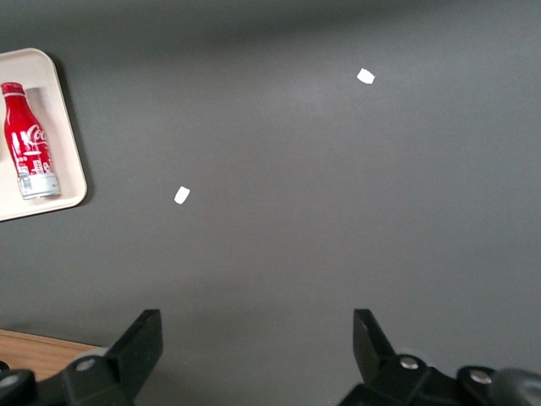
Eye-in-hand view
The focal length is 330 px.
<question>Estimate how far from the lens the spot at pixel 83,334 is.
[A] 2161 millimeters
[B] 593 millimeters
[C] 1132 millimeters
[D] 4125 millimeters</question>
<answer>B</answer>
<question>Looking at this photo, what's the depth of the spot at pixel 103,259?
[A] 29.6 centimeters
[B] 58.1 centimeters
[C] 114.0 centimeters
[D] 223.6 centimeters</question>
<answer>B</answer>
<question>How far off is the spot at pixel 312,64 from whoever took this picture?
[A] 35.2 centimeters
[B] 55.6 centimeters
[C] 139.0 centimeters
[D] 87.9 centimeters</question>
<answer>B</answer>
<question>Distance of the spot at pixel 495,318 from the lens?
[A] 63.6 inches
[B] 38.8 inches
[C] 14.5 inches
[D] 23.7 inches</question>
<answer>D</answer>
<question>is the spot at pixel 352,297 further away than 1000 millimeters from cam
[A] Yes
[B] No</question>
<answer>B</answer>
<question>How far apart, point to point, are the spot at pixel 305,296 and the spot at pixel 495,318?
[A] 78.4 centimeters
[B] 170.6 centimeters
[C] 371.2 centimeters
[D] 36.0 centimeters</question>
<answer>D</answer>
